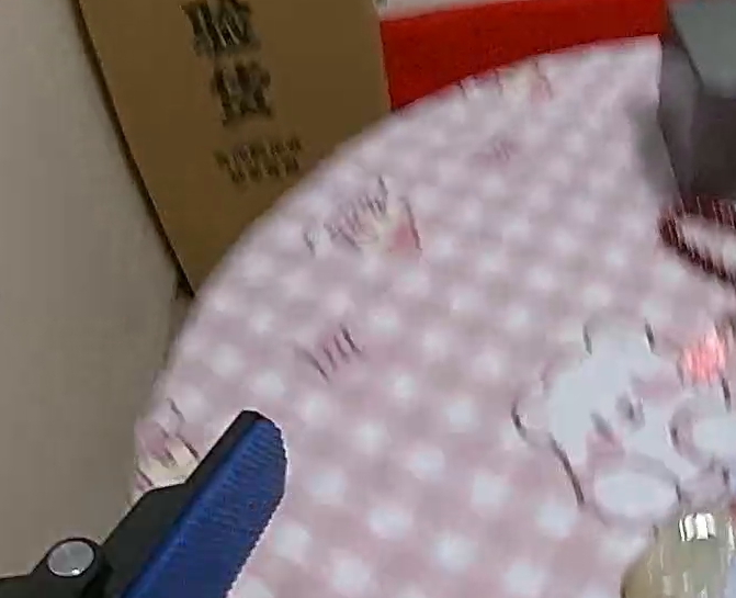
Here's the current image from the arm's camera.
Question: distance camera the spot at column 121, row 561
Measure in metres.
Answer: 0.08 metres

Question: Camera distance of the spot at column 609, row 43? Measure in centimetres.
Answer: 137 centimetres

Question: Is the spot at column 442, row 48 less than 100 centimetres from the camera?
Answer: No

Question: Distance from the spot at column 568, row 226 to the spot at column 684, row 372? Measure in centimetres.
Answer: 9 centimetres

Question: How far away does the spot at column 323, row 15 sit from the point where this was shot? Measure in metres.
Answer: 0.95 metres

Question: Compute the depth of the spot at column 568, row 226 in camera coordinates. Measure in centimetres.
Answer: 30 centimetres

